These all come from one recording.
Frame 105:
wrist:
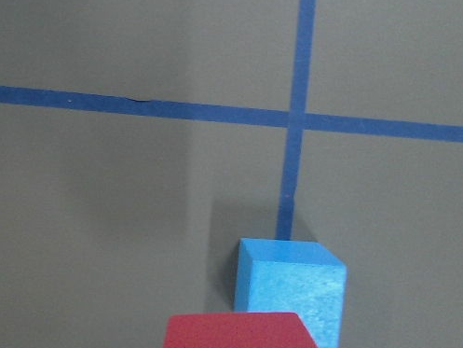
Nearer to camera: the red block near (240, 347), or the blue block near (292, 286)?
red block
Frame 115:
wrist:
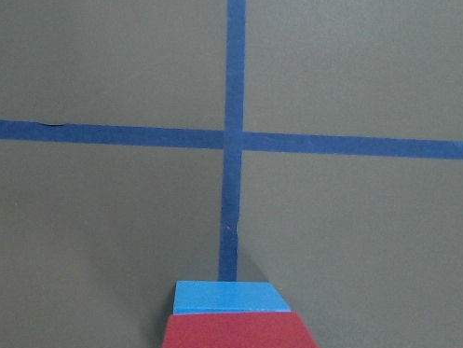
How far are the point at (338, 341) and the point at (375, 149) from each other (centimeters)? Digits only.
10.5
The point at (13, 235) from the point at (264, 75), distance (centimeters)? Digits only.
15.9
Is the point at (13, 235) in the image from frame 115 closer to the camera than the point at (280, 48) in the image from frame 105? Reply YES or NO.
YES
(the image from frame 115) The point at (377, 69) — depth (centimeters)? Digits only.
24.1
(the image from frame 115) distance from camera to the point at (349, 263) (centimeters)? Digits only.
23.9
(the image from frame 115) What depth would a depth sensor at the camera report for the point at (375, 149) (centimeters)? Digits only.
24.1
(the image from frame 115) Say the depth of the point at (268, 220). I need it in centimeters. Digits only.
23.5
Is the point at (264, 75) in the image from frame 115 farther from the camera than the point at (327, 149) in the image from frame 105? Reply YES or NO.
NO
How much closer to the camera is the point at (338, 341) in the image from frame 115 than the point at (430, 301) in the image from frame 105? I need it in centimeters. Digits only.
5.4
